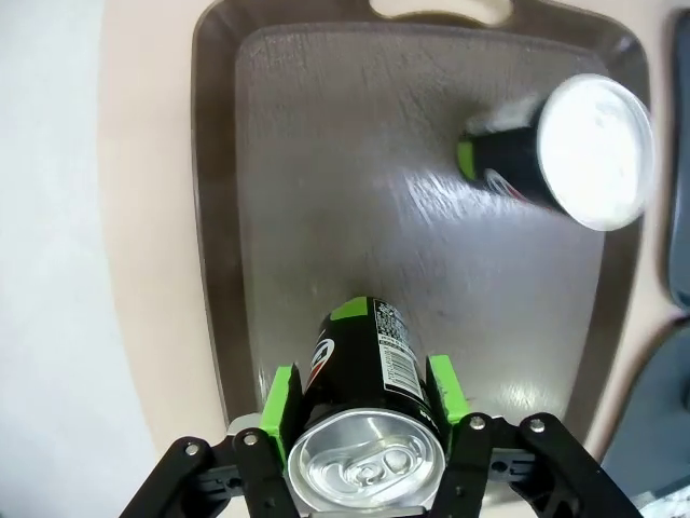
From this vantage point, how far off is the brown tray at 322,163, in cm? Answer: Looks like 23 cm.
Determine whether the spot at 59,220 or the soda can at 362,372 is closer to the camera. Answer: the soda can at 362,372
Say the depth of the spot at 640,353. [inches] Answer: About 10 in from the camera.
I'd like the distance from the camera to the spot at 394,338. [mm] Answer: I'd say 150 mm.
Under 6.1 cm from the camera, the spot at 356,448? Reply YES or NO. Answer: NO
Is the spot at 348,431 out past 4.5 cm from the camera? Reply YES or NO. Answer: YES
